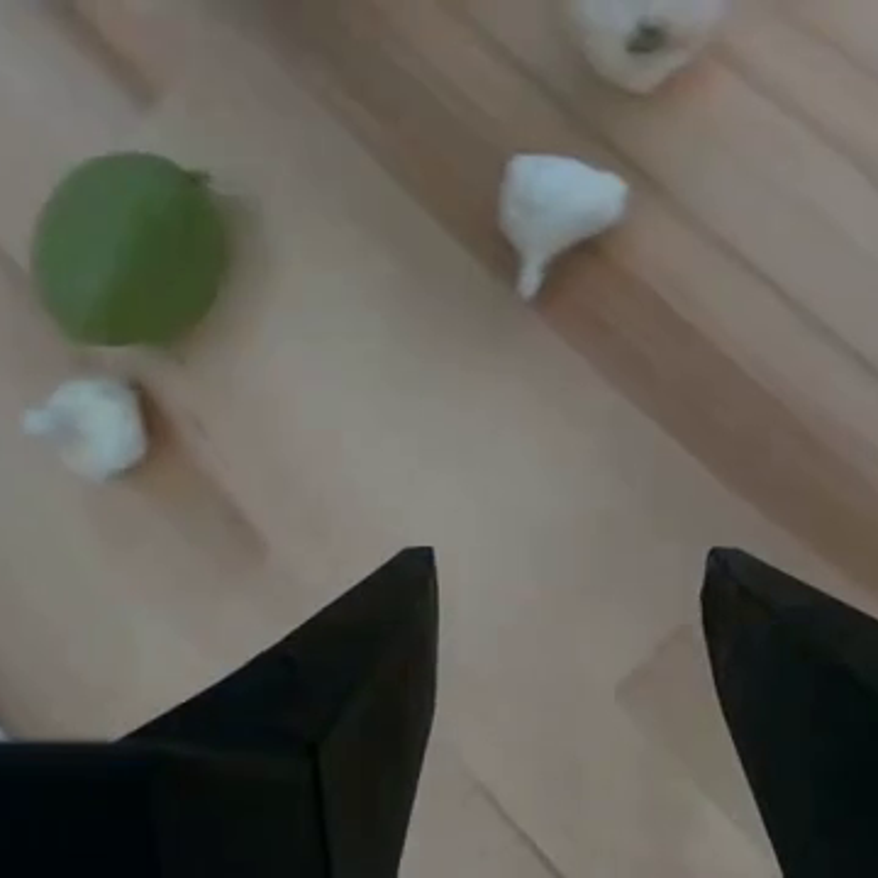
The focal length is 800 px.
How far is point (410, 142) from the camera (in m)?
0.247
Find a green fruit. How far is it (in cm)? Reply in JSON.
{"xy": [135, 245], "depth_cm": 22.7}
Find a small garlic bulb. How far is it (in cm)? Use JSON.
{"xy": [89, 423], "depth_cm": 24.3}
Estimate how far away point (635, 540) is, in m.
0.226
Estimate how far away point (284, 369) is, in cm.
25.3
